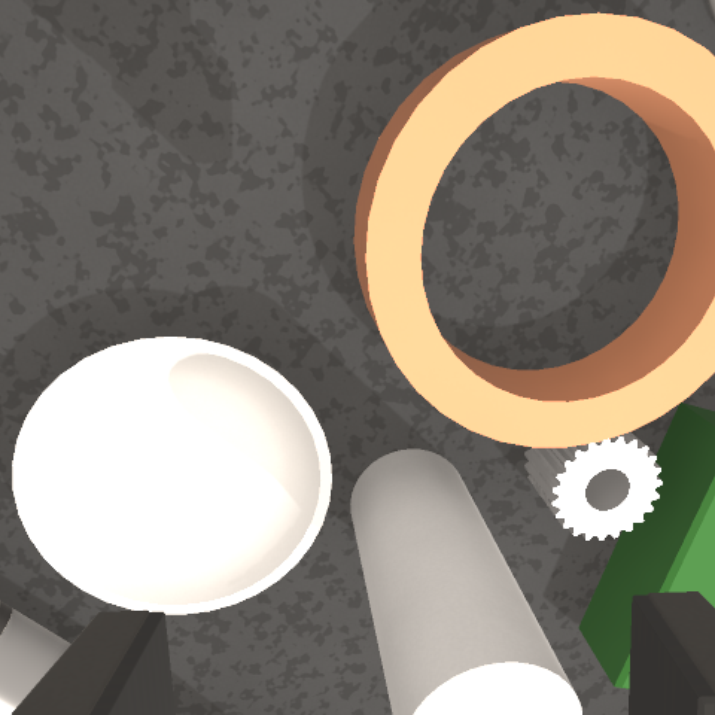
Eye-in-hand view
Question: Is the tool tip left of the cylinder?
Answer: Yep.

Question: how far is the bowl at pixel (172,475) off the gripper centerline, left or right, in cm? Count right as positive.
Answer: -5.9

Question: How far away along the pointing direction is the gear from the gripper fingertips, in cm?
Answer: 10.5

